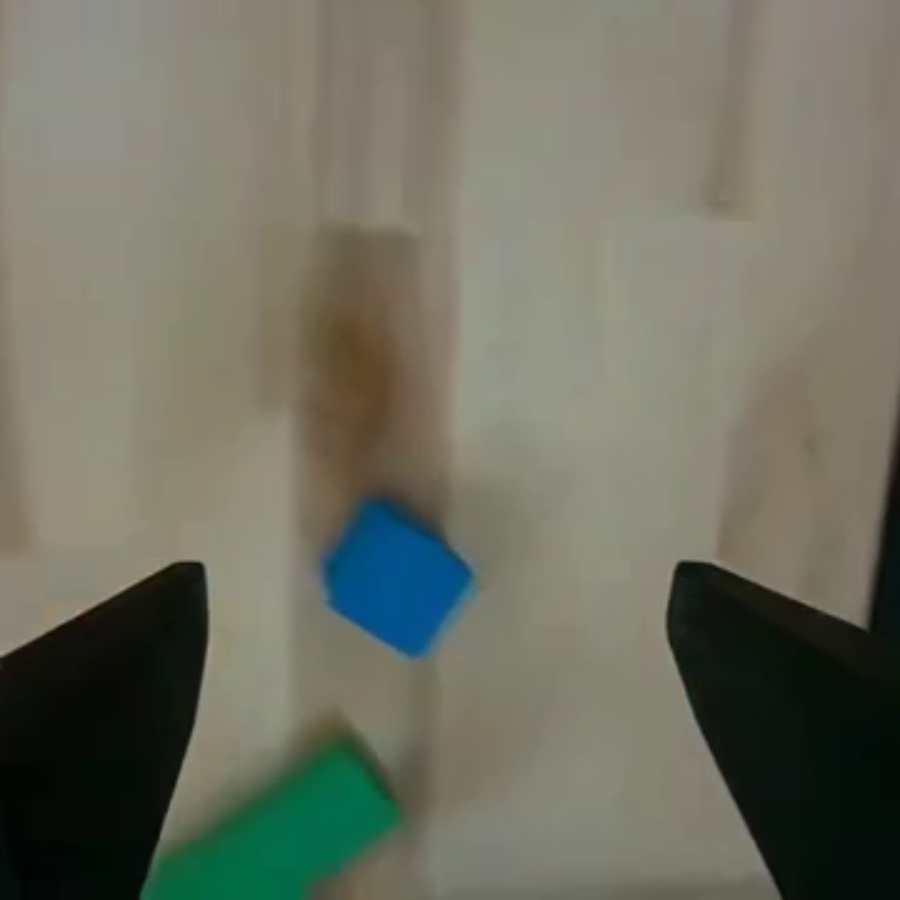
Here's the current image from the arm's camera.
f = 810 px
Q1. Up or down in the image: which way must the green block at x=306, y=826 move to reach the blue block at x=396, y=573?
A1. up

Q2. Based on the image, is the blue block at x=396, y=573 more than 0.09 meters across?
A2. no

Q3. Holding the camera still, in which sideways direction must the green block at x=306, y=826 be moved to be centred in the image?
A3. right

